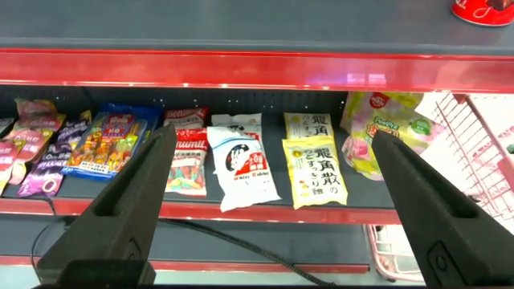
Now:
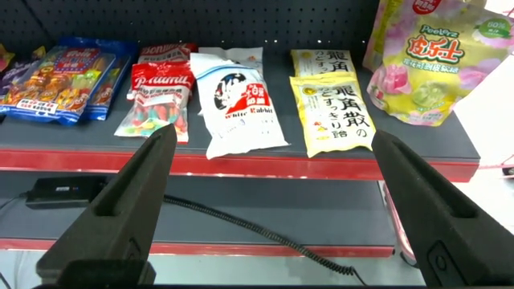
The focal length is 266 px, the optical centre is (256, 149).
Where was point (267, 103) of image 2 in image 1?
[264, 168]
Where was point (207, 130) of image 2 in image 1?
[220, 187]
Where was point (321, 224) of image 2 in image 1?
[309, 246]
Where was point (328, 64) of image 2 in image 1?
[312, 128]
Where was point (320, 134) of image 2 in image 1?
[304, 191]
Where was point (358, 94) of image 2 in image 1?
[334, 155]
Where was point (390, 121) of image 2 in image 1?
[357, 177]
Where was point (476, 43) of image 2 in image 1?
[409, 136]
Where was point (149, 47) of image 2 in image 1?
[172, 111]
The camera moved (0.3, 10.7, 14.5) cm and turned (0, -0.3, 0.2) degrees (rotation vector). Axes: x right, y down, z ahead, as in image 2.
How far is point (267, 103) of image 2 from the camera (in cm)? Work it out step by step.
In image 1: (264, 168)
Lens distortion: small
Without the rotation = (264, 168) rotated by (0, 0.3, -0.2) degrees = (265, 168)
Parallax in y = 168 - 103 = 65 px
Pixels from centre = 168 - 149 = 19 px
Depth = (focal length × move down - pixels from centre × move ahead) / parallax = (266 × 10.7 - 19 × 14.5) / 65 = (2846.2 - 275.5) / 65 = 2570.7 / 65 = 39.5 cm
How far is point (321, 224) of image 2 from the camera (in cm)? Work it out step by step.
In image 1: (309, 246)
Lens distortion: small
Without the rotation = (309, 246) rotated by (0, 0.3, -0.2) degrees = (311, 246)
Parallax in y = 246 - 224 = 22 px
Pixels from centre = 246 - 149 = 97 px
Depth = (focal length × move down - pixels from centre × move ahead) / parallax = (266 × 10.7 - 97 × 14.5) / 22 = (2846.2 - 1406.5) / 22 = 1439.7 / 22 = 65.4 cm
